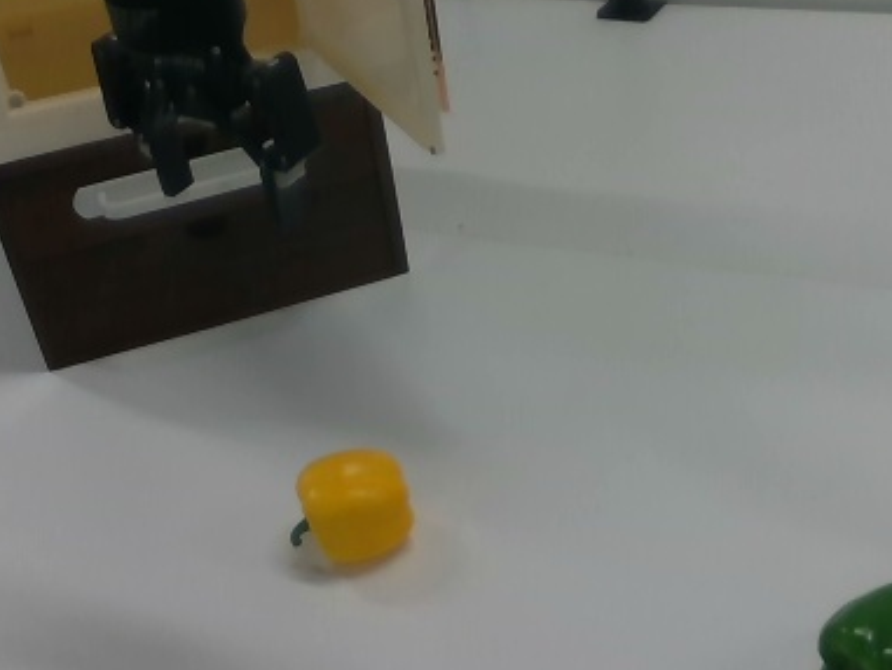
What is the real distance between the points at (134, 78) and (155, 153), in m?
0.047
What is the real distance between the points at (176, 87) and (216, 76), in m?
0.038
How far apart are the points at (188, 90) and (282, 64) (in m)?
0.061
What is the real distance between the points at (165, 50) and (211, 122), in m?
0.063
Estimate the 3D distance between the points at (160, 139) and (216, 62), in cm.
10.1
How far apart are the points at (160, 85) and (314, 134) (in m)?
0.095
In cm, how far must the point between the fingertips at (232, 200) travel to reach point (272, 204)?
4.9
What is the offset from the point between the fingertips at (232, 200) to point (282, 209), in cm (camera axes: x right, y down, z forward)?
3.5, 0.8, -3.5
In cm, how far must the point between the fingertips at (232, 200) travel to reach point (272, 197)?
5.2
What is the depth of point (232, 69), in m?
0.792
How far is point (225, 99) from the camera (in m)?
0.806
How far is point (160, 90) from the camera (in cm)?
82.0
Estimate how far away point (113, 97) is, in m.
0.863
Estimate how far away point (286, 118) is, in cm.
79.0
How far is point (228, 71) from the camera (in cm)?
79.2
